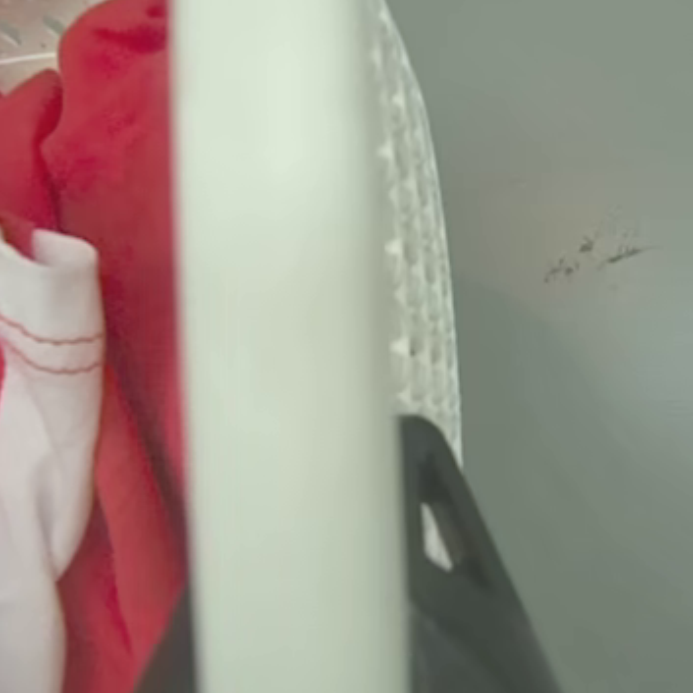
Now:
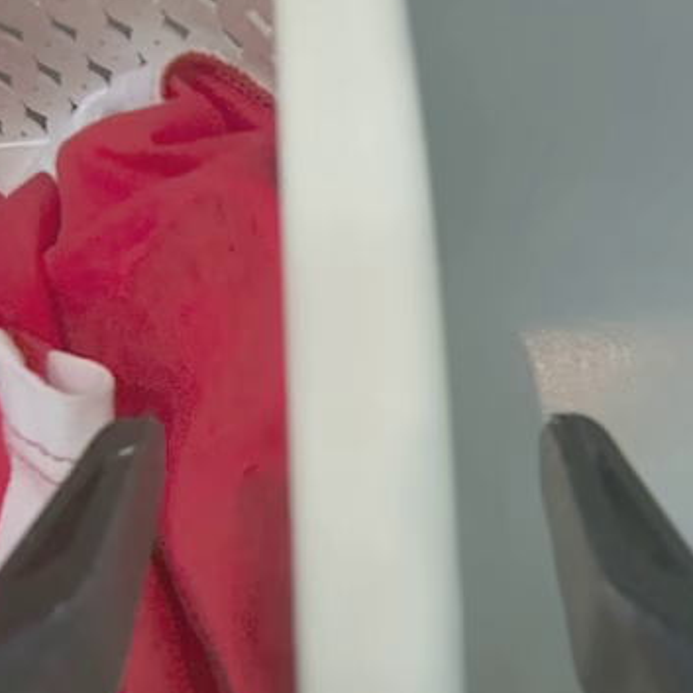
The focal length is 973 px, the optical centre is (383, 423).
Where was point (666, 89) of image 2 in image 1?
out of view
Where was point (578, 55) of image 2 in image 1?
out of view
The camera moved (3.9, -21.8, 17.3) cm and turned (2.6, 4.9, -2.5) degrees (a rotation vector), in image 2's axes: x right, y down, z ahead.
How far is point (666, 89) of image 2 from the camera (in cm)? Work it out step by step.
Match in image 1: out of view, so can't triangulate
Depth ≈ 19.8 cm
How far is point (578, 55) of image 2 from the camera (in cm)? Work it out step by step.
Match in image 1: out of view, so can't triangulate
Depth ≈ 20.4 cm
